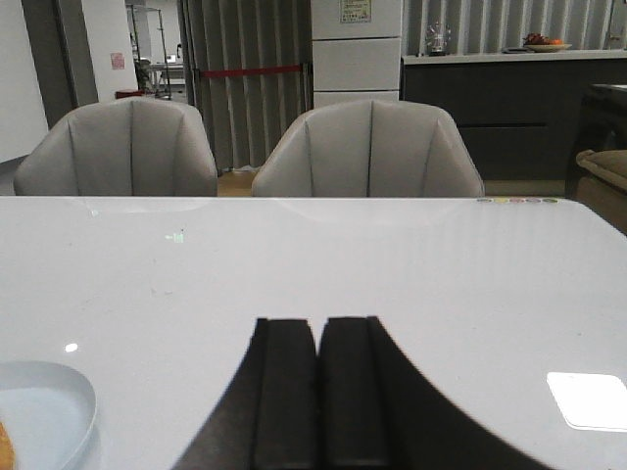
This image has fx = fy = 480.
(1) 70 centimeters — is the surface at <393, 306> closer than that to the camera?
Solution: yes
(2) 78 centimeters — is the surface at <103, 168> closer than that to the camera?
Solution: no
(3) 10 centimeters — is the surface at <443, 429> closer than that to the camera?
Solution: yes
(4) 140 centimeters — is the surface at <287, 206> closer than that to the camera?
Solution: yes
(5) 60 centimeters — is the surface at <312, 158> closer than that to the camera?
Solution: no
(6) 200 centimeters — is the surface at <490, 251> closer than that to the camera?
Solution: yes
